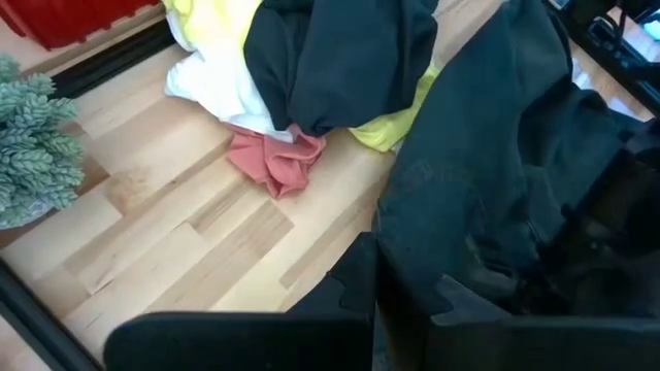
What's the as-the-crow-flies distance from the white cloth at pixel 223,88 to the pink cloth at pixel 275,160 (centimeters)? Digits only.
9.3
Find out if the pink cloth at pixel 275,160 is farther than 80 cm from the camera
No.
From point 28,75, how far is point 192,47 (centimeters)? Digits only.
17.2
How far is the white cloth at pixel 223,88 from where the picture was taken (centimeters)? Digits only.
34.7
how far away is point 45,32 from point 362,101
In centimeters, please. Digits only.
33.4
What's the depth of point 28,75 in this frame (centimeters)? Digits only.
34.8
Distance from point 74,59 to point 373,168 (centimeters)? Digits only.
36.1
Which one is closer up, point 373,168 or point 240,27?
point 240,27
